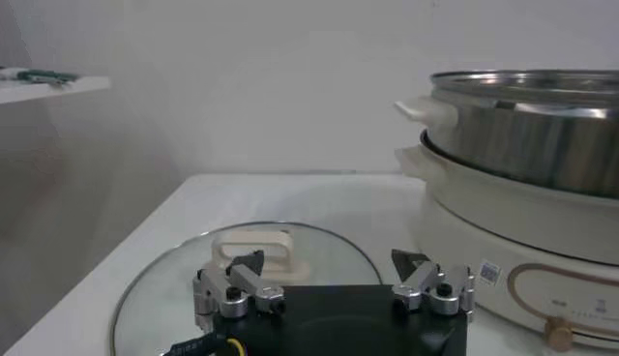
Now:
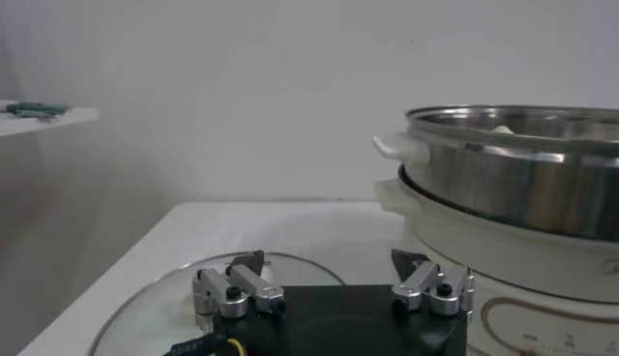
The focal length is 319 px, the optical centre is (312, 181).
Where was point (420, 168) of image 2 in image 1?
[446, 131]
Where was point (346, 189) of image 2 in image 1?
[360, 161]
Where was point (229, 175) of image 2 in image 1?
[242, 147]
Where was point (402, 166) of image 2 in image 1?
[425, 133]
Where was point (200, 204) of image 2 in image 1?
[213, 176]
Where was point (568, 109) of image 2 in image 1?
[602, 72]
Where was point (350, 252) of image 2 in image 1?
[366, 222]
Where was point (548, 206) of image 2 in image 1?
[587, 166]
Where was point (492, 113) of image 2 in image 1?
[521, 79]
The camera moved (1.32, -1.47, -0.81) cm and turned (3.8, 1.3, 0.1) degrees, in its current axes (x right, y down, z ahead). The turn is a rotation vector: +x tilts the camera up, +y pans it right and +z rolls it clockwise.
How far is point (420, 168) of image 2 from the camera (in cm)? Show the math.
Match in image 1: (446, 131)
Lens distortion: small
Corrected for the turn = (446, 131) rotated by (-3.8, -1.3, -0.1) degrees = (436, 153)
Disparity in x = 436 − 420 = 16 px
Pixels from centre = 436 − 312 = 124 px
Depth = (focal length × move right − pixels from centre × move ahead) / disparity = (319 × 1.32 − 124 × (-0.81)) / 16 = (421.08 − (-100.44)) / 16 = 521.52 / 16 = 32.6 cm
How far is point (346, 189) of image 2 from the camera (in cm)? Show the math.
Match in image 1: (360, 161)
Lens distortion: small
Corrected for the turn = (360, 161) rotated by (-3.8, -1.3, -0.1) degrees = (353, 182)
Disparity in x = 353 − 346 = 7 px, too small to triangulate
Depth by eye ≈ 70.1 cm
